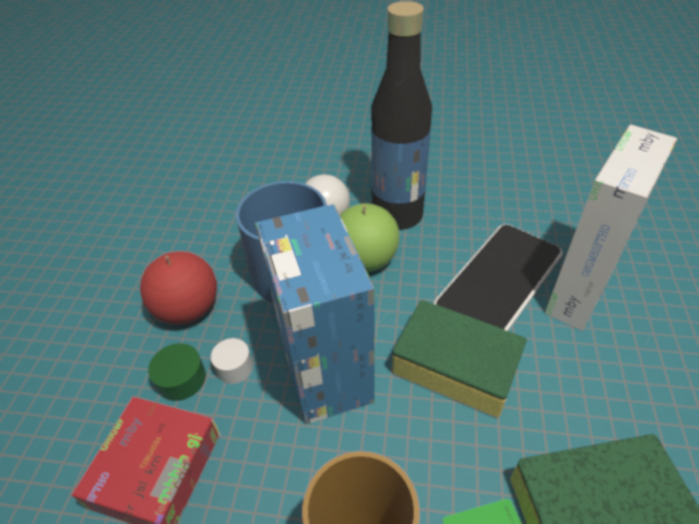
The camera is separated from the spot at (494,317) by 0.505 m.
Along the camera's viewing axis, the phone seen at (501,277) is 0.538 m out.
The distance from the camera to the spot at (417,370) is 0.451 m.
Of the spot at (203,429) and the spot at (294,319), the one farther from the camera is the spot at (203,429).
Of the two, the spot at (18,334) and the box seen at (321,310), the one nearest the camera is the box seen at (321,310).
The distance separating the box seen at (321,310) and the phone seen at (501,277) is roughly 0.258 m.
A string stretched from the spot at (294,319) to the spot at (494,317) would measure 0.236 m.
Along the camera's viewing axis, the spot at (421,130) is 0.514 m out.
